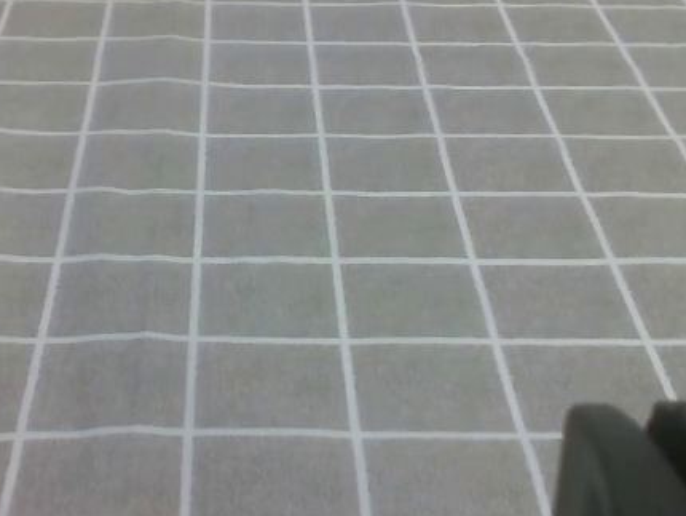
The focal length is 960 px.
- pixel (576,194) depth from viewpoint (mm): 380
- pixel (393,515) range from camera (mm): 259
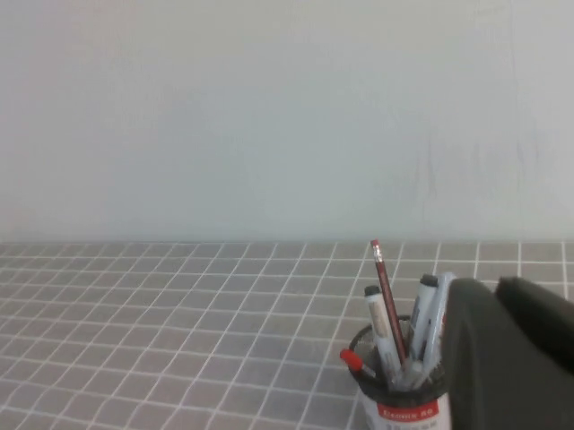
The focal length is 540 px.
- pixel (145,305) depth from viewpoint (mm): 799
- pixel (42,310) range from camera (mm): 864
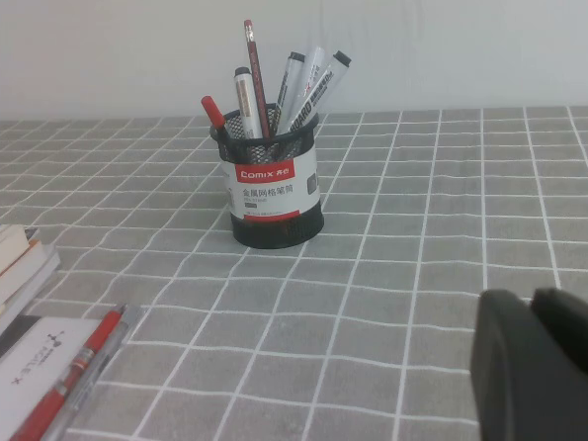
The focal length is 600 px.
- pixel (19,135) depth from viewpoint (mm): 891
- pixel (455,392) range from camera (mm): 345
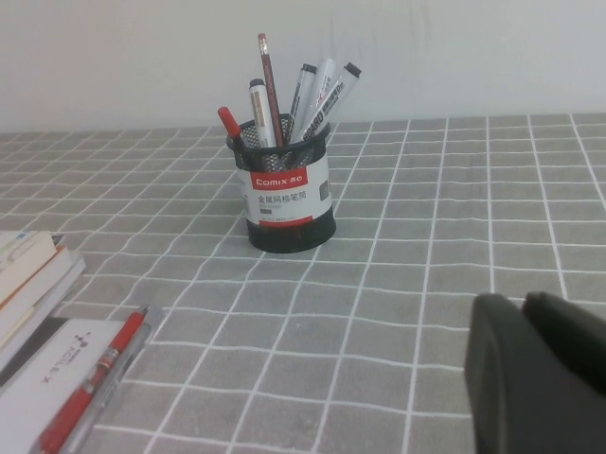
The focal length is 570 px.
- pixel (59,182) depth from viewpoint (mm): 746
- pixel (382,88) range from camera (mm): 774
